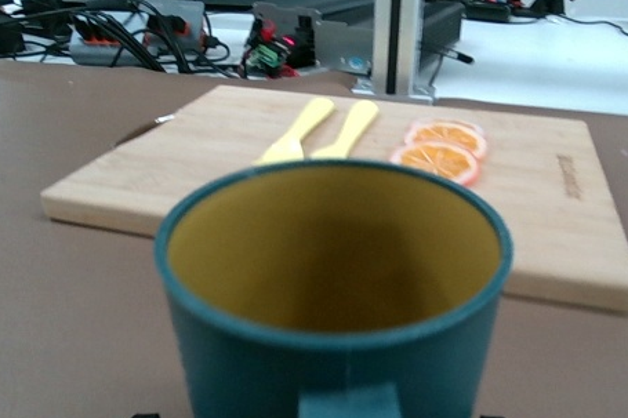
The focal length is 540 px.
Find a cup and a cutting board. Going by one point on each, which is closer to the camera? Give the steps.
Cup: at (336, 286), depth: about 16.6 cm
Cutting board: at (540, 177), depth: about 34.5 cm
Compare the depths: 16.6 < 34.5
Closer to the camera: cup
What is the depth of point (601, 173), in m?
0.35
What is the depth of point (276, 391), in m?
0.10
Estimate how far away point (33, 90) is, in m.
0.54
